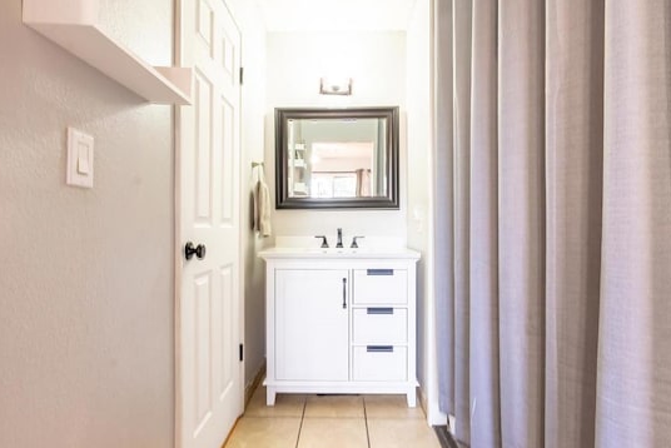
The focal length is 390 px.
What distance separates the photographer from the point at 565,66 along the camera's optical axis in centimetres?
83

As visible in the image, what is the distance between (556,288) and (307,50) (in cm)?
245

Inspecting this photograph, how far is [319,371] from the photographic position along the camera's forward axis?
2146 mm

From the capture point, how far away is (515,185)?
3.40 feet

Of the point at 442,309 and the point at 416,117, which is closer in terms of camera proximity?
the point at 442,309

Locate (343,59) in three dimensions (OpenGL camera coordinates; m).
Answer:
(0.06, 1.17, -2.76)

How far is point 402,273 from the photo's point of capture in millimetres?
2140

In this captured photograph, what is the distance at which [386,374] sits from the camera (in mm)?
2145

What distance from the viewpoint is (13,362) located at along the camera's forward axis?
65 cm

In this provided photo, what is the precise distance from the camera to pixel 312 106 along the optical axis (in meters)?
2.72

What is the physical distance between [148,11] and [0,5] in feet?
1.78

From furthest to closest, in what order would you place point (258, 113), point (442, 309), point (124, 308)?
point (258, 113) → point (442, 309) → point (124, 308)

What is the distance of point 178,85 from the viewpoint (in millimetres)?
1051

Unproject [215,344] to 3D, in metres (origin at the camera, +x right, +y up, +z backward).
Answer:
(-0.52, -0.52, -1.68)

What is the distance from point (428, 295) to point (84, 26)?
1763 millimetres

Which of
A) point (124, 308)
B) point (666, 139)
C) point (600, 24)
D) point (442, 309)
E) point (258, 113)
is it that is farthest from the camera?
point (258, 113)

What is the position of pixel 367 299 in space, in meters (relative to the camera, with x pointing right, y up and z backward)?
(0.18, -0.42, -2.14)

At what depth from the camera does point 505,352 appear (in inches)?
42.3

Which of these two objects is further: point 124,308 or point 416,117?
point 416,117

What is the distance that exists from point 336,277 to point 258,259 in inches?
24.9

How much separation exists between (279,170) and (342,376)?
4.62 feet

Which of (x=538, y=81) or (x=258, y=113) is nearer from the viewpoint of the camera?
(x=538, y=81)

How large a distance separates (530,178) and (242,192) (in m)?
1.48
